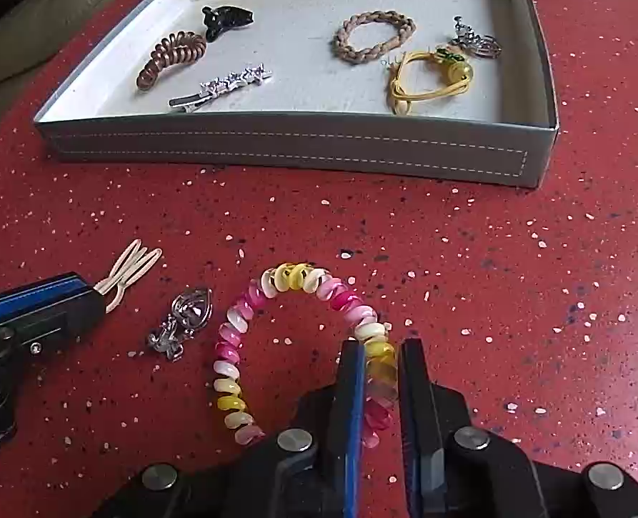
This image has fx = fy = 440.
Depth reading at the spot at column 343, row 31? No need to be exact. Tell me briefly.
I'd say 251 mm.

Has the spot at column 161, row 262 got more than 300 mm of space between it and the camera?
no

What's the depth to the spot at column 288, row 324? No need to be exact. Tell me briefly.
About 167 mm.

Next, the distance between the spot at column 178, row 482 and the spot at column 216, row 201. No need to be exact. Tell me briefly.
Roughly 158 mm.

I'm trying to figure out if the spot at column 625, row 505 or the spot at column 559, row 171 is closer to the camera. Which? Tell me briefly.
It looks like the spot at column 625, row 505 is nearer.

